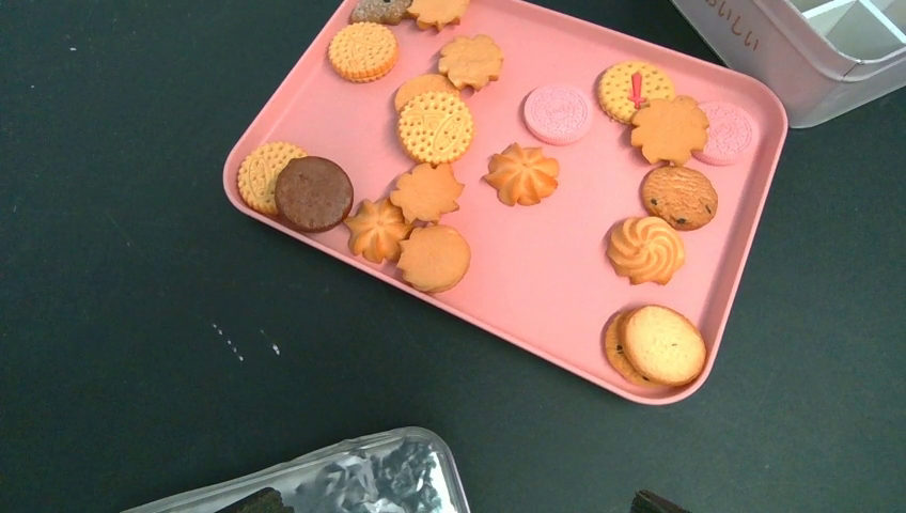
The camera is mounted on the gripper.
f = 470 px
What is the distance between the camera and the white compartment box at pixel column 819, row 47? I need it in millimetres. Answer in JSON.
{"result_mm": 250}
How much is the width of the dark brown cookie at pixel column 312, row 189? I need it in millimetres. Answer in JSON.
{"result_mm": 43}
what depth is the pink tray at pixel column 539, row 293 at
I need it in millimetres. Answer in JSON.
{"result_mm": 261}
For a two-finger grasp, how wide is the pale pink cookie at pixel column 558, row 106? I need it in millimetres. Answer in JSON.
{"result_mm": 42}
Compute the depth of the pale pink cookie at pixel column 558, row 106 in camera coordinates. I need it in millimetres. Answer in JSON.
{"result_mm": 297}
